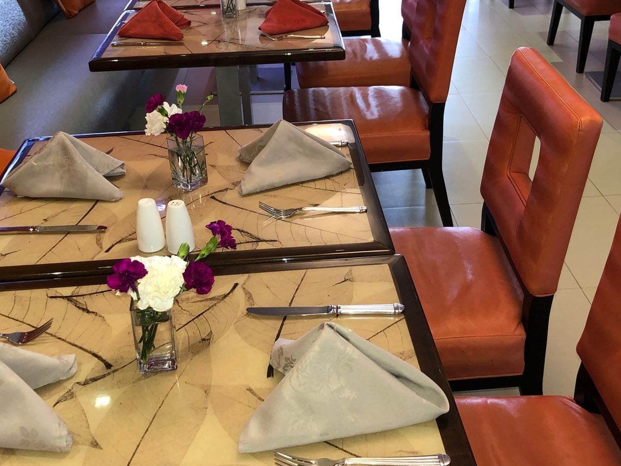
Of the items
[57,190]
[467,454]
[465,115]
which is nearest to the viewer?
[467,454]

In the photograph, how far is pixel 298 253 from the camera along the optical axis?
4.18 ft

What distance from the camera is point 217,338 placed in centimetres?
111

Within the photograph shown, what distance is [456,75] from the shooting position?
12.9ft

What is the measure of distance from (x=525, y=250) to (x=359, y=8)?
2.36 m

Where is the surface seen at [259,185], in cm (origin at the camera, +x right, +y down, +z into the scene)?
(-10, -9, 145)

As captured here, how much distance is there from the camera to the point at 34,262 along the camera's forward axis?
1.29 metres

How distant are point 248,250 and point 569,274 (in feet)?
4.71

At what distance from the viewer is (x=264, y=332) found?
111 centimetres

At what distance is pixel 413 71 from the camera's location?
8.04ft

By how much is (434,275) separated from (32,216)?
0.83 m

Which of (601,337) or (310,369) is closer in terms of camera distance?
(310,369)

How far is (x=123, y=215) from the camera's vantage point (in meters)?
1.41

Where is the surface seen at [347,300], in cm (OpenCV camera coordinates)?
(6, 11, 117)

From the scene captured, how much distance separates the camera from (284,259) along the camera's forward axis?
127cm

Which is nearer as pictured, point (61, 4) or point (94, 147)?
point (94, 147)

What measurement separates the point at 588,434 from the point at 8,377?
89 centimetres

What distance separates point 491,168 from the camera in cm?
165

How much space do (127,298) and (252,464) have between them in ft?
1.35

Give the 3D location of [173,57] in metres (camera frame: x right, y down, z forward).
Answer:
(-0.41, -0.53, 2.19)

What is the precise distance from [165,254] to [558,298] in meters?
1.41

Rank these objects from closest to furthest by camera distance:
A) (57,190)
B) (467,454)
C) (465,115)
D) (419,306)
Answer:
(467,454)
(419,306)
(57,190)
(465,115)

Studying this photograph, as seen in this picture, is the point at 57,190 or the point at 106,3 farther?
the point at 106,3
